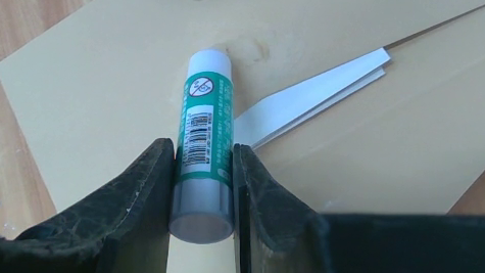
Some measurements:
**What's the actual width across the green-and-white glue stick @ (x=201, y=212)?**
approx. 1.8 centimeters

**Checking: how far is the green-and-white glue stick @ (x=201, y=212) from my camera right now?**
approx. 12.3 centimeters

